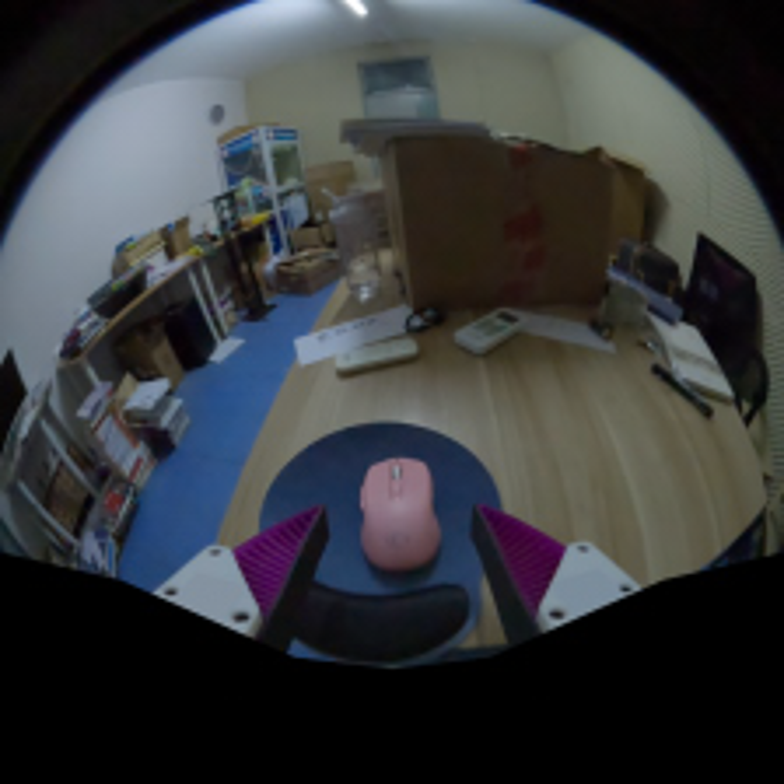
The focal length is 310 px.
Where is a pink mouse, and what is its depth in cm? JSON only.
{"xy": [400, 533], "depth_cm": 21.2}
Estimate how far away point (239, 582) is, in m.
0.074
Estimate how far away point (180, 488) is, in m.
1.111
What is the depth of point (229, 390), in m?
1.622
